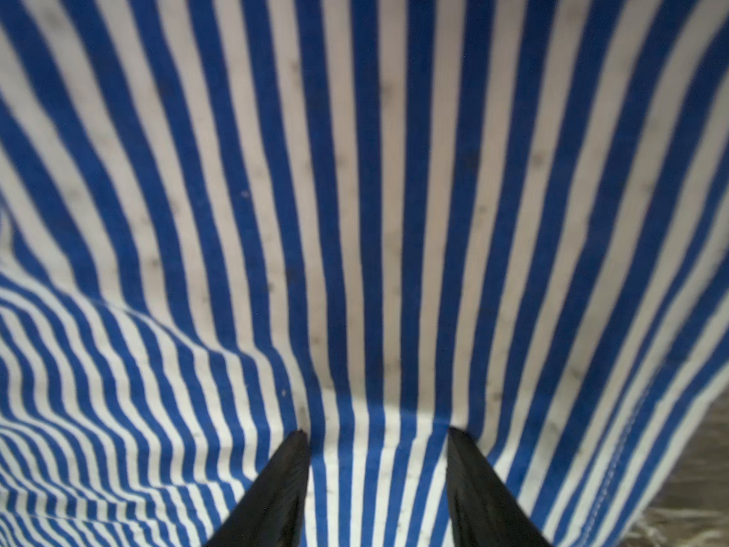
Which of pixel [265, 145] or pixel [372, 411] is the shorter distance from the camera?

pixel [265, 145]

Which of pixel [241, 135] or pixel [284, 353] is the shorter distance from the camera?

pixel [241, 135]

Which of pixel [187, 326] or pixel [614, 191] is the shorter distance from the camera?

pixel [614, 191]

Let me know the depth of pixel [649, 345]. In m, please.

0.075

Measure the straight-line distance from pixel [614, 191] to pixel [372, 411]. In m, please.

0.080

